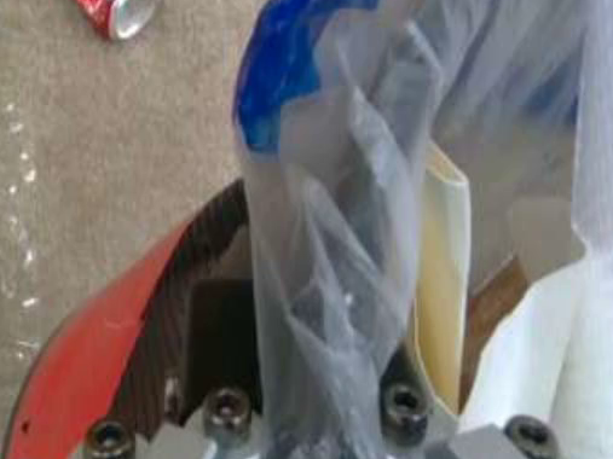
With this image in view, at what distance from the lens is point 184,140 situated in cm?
53.8

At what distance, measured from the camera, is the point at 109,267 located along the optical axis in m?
0.462

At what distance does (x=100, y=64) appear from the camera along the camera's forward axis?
517 mm

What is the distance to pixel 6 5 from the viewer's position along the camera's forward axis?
0.487 m

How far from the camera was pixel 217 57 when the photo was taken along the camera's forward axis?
0.590 meters

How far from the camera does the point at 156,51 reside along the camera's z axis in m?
0.553

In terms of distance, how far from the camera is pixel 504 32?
0.467 ft

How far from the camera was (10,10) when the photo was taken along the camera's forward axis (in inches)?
19.17
